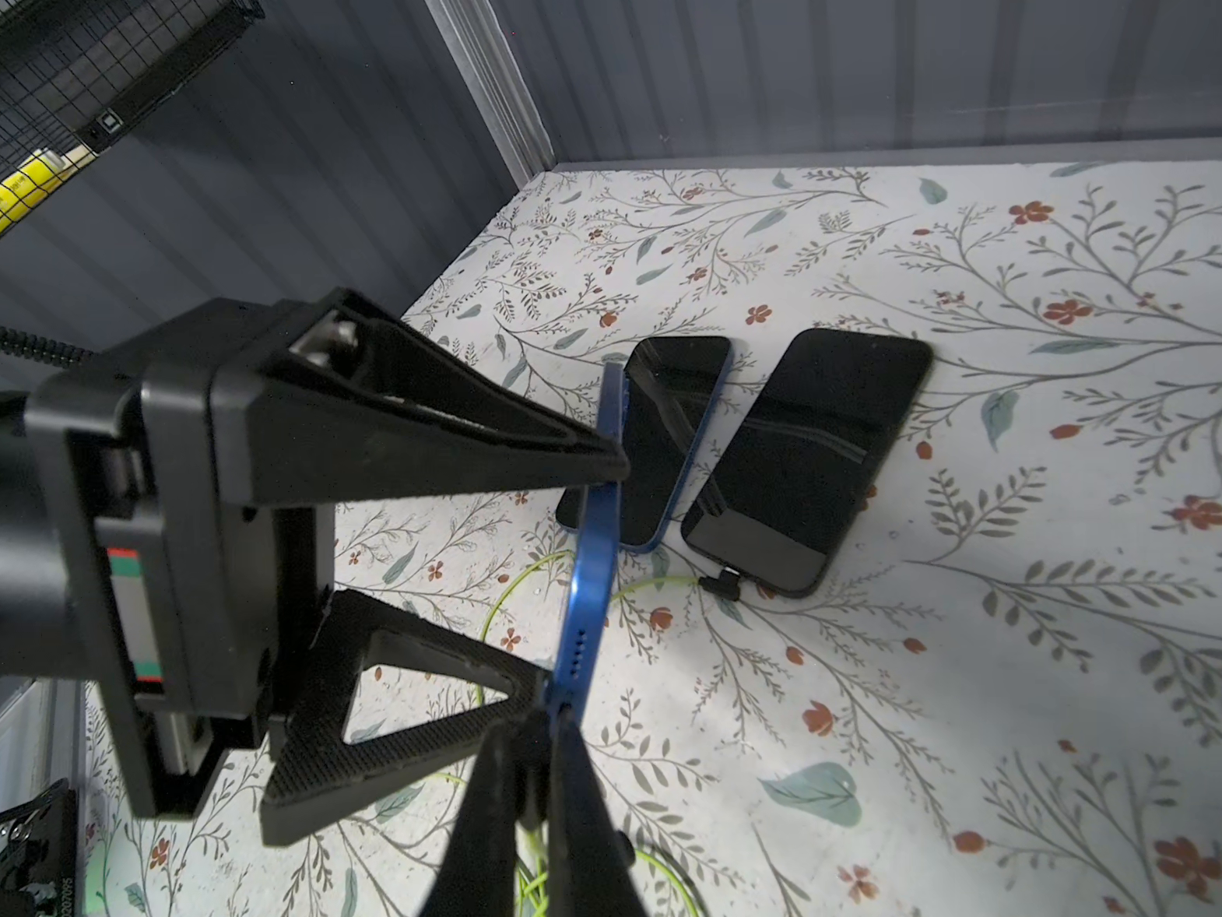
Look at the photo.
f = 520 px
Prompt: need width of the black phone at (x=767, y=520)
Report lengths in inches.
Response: roughly 2.8 in

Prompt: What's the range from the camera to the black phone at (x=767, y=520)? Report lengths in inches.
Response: Estimated at 10.3 in.

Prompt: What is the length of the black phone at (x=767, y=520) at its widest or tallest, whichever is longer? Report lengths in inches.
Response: I'd say 5.8 in.

